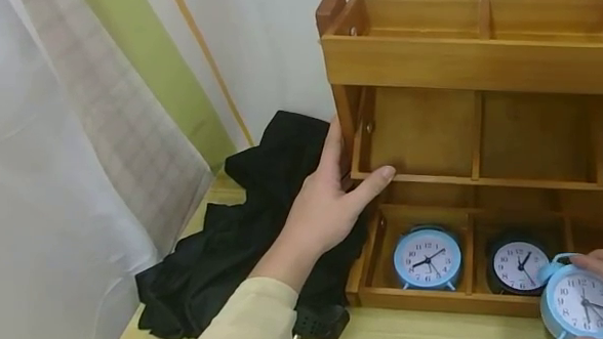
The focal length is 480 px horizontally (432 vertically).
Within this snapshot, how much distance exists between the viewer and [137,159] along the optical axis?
66.7cm

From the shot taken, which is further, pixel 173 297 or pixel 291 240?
pixel 173 297

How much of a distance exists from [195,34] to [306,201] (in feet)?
0.82

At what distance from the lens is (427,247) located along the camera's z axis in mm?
639

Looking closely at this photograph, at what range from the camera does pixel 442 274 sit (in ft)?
2.00

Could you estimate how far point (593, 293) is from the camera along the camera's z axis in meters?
0.49

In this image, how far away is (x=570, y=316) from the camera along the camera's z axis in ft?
1.58

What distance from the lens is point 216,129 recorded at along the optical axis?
0.75 metres

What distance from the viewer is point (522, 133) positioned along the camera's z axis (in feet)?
1.67

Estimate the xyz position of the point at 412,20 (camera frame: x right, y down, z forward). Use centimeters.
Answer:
(10.7, -16.8, 46.4)

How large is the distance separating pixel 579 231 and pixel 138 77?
59.1 cm

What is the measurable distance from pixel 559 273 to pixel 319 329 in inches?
10.34

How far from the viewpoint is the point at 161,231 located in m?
0.74

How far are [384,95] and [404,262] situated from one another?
0.794 feet

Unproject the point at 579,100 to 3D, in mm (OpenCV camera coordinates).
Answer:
(309, -81, 483)

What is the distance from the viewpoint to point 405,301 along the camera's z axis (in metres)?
0.61

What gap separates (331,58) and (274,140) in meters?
0.32

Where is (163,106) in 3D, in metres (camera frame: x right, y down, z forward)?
(-0.171, -0.093, 0.682)

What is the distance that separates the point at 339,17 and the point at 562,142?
0.30 m
